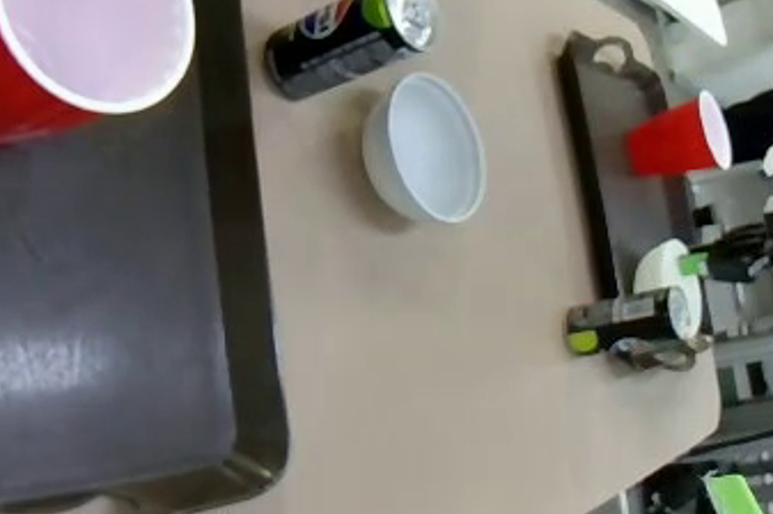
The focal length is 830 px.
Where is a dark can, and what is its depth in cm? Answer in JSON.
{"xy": [384, 21], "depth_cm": 48.0}
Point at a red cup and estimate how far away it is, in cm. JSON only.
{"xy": [74, 33], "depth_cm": 36.7}
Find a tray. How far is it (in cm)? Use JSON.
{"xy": [17, 326], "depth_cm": 36.0}
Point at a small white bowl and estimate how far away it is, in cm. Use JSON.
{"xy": [420, 136], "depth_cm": 63.2}
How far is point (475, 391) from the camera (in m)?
0.655
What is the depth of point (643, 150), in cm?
102.3
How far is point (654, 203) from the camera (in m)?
1.069
